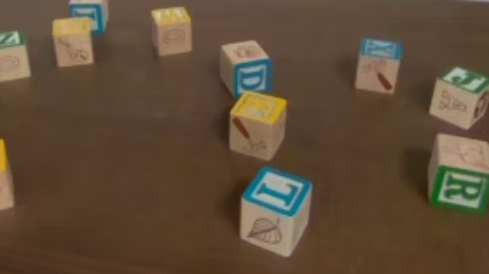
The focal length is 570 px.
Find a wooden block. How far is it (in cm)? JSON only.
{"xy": [275, 206], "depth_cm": 29.6}
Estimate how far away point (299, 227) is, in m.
0.305
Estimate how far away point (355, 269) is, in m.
0.299
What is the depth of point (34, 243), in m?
0.317
